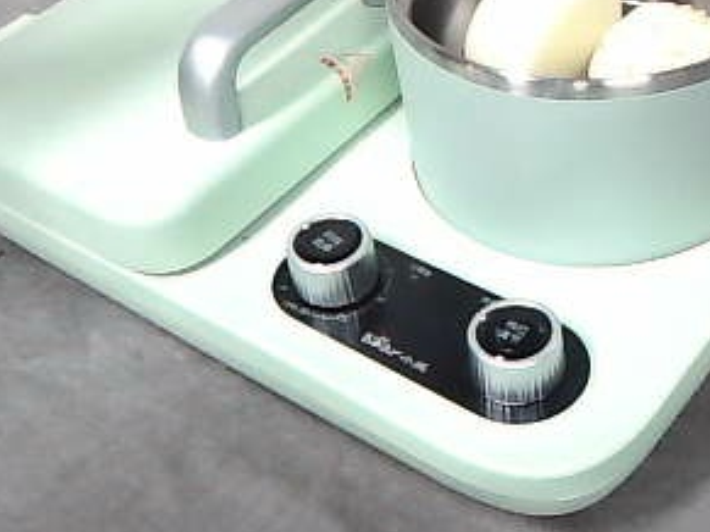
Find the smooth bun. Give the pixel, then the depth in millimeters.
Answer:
(540, 18), 417 millimeters

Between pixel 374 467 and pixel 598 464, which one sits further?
pixel 374 467

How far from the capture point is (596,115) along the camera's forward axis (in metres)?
0.365

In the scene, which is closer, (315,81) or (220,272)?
(220,272)

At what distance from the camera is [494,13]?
423mm

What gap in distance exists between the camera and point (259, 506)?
1.396ft

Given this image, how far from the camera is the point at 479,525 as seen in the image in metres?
0.403

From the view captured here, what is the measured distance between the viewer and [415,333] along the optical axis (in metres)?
0.402

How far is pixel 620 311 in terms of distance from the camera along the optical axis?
395mm

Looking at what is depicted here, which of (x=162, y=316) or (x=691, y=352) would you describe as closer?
(x=691, y=352)

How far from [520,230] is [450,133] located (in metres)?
0.045

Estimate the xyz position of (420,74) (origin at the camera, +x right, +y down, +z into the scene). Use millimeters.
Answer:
(24, -69, 401)

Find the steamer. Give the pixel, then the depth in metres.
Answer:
[613,115], 0.364 metres

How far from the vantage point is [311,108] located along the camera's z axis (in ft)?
1.525

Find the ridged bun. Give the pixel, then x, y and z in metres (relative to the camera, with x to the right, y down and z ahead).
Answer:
[657, 42], at (0.109, -0.081, 0.396)

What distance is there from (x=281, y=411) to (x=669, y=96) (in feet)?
0.663

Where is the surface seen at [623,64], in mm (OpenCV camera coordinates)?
(99, -74, 404)

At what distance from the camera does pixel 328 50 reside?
0.479 metres

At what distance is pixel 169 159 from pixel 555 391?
7.12 inches

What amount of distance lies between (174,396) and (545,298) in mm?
167
